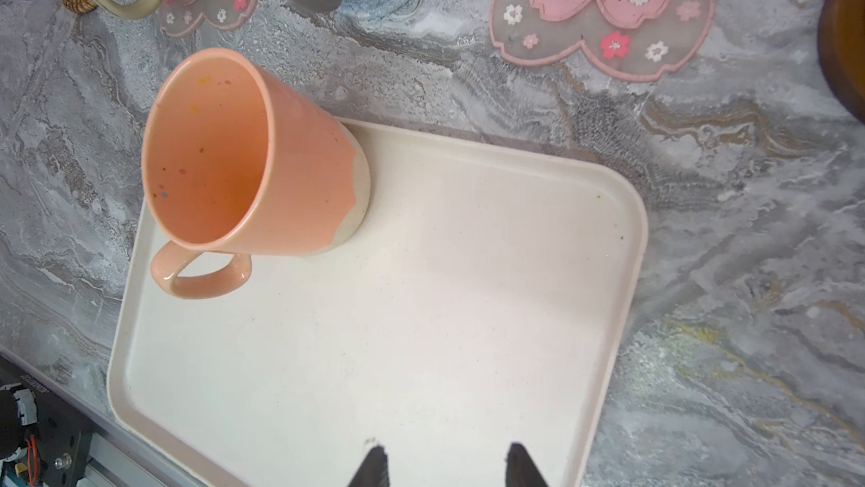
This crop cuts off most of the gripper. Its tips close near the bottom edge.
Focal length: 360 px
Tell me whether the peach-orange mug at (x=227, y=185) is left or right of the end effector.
Confirmed: left.
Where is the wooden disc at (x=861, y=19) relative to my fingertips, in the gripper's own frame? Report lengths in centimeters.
Using the gripper's own axes, the move from the fingertips to the wooden disc at (x=861, y=19) is 18.7 centimeters to the right, 10.6 centimeters up and 12.3 centimeters forward.
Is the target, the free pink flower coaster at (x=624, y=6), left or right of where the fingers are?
Going by the photo, right.
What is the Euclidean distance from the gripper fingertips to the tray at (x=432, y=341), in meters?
0.134 meters away.
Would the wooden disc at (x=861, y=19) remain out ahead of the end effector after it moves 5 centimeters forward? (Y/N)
Y
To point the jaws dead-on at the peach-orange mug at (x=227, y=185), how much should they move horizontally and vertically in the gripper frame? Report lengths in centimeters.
Move the gripper 13.3 centimeters to the left and 2.6 centimeters up.
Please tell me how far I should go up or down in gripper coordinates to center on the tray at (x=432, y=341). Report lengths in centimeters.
In the end effector's frame, the vertical correction needed to align with the tray at (x=432, y=341) is 5.7 centimeters down.
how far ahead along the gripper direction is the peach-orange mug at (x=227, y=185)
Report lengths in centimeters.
About 16.0 centimeters, forward only.
